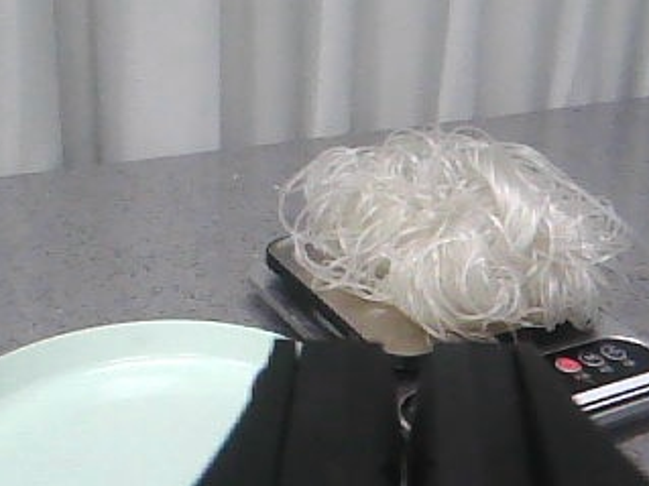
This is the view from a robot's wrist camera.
Prompt: Looking from the camera, how much further away is the spot at (631, 49) than the spot at (426, 328)?
Response: By about 57.5 centimetres.

Prompt: What's the camera depth reading for the spot at (603, 340)?
Response: Its depth is about 48.4 centimetres.

Prompt: Between the spot at (163, 222) and the spot at (422, 346), what's the distance?
Response: They're about 27.2 centimetres apart.

Prompt: What's the distance from my viewpoint to the spot at (422, 346)?
Response: The camera is 44.6 centimetres from the spot at (422, 346).

Prompt: Looking at this photo, what's the depth of the spot at (389, 409)?
Response: Around 10.3 centimetres.

Prompt: Tell me how far into the scene the spot at (163, 222) sits, measured from the camera.
Response: I'd say 66.6 centimetres.

Prompt: please estimate depth for the spot at (312, 328)
Response: The depth is 49.5 centimetres.

